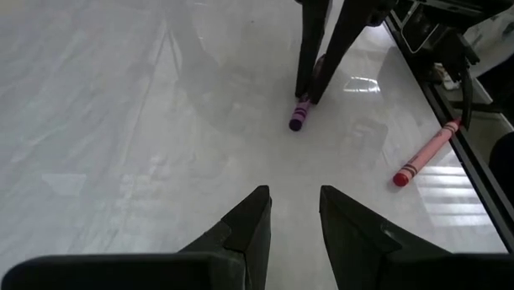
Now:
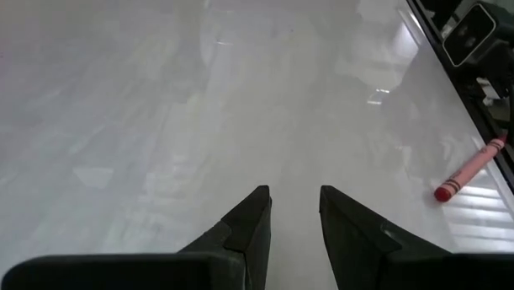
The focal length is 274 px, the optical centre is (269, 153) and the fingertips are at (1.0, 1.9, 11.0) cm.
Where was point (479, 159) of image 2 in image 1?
[435, 143]
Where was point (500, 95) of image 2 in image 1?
[453, 79]
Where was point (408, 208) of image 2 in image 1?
[371, 196]
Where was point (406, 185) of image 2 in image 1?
[369, 173]
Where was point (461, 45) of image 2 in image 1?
[417, 32]
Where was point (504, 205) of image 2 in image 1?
[457, 185]
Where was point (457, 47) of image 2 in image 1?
[413, 34]
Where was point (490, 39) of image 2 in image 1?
[442, 25]
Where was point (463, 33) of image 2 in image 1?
[418, 20]
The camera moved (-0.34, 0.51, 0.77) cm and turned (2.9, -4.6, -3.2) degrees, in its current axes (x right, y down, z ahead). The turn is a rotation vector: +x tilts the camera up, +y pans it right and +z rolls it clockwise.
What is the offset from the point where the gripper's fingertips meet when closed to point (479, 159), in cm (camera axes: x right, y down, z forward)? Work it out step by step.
Same point in image 1: (435, 143)
Lens distortion: small, but there's too little parallax to triangulate reliably
Depth by eye ~ 18.5 cm
Right of the camera ~ 14.4 cm
Down from the camera ~ 0.4 cm
Offset = (right, down, depth) - fingertips = (14.4, 0.4, 18.5) - (1.0, 1.9, 11.0) = (13.4, -1.5, 7.5) cm
Between the fingers? no
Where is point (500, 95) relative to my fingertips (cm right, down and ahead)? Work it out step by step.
Same point in image 1: (453, 79)
Lens distortion: small
Without the rotation = (453, 79) rotated by (-2.9, 4.6, 3.2) degrees = (488, 101)
Shift in x = 488 - 500 = -12 px
Pixels from centre = 488 - 269 = 219 px
Depth = (focal length * move right - pixels from centre * move ahead) / shift = (274 * (-0.34) - 219 * 0.77) / (-12) = (-93.16 - 168.63) / (-12) = -261.79 / (-12) = 21.8 cm
Right of the camera ~ 18.6 cm
Down from the camera ~ -4.7 cm
Offset = (right, down, depth) - fingertips = (18.6, -4.7, 21.8) - (1.0, 1.9, 11.0) = (17.6, -6.6, 10.8) cm
Between the fingers? no
